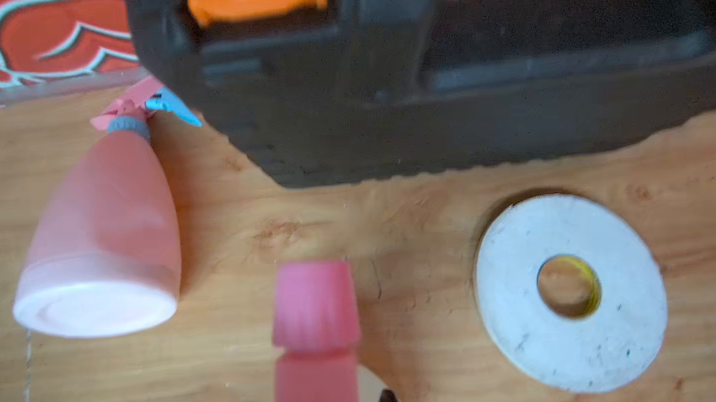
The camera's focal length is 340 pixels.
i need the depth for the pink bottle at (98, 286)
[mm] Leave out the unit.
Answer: 181
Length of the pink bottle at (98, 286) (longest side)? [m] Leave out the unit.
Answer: 0.173
